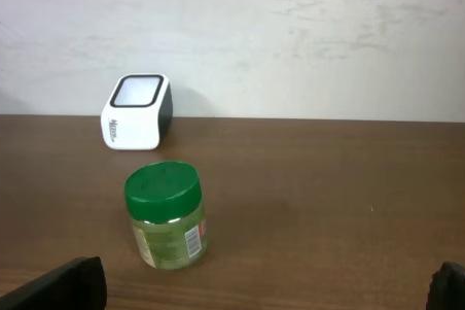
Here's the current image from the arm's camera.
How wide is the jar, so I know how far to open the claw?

around 0.06 m

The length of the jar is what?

around 0.10 m

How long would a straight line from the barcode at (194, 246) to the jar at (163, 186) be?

around 0.07 m

